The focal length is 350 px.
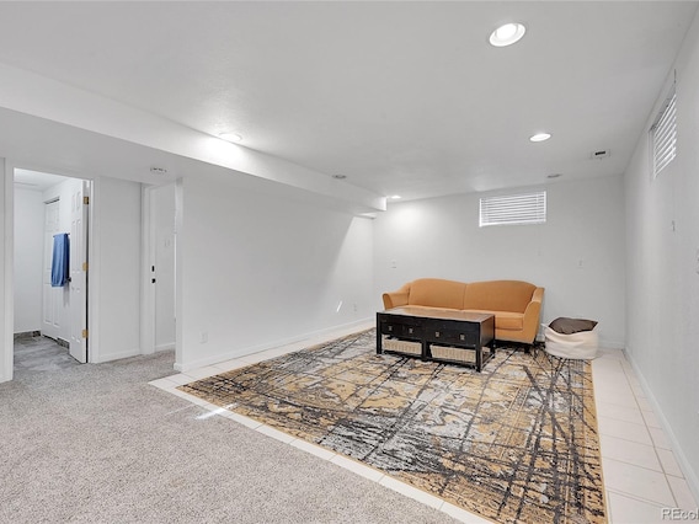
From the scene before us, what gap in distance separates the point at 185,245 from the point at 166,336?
1.65 m

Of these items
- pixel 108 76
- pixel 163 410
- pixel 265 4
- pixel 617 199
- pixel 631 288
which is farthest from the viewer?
pixel 617 199

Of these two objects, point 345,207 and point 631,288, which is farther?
point 345,207

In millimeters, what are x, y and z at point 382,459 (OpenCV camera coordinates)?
(190, 1166, 2076)

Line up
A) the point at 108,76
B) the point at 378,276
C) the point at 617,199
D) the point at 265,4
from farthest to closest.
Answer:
the point at 378,276 → the point at 617,199 → the point at 108,76 → the point at 265,4

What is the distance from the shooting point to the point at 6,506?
168 centimetres

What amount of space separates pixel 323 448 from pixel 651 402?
8.55ft

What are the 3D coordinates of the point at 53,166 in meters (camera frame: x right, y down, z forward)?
(-3.05, -0.98, 3.59)

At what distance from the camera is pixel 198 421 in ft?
8.37

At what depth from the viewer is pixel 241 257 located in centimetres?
438

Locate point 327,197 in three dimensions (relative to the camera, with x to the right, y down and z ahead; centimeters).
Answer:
(-30, -90, 488)

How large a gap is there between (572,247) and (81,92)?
18.9 feet

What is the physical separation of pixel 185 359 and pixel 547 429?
11.1 feet

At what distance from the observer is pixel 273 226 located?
15.8ft

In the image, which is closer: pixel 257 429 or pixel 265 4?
pixel 265 4

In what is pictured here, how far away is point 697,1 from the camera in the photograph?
1596mm

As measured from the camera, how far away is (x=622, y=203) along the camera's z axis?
469cm

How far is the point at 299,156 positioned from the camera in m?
3.91

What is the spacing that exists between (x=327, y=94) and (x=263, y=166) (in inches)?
61.5

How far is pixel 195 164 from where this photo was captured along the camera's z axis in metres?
3.28

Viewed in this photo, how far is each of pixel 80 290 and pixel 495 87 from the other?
4.79 metres

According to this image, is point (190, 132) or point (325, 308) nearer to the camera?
point (190, 132)

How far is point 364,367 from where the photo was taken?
3851mm
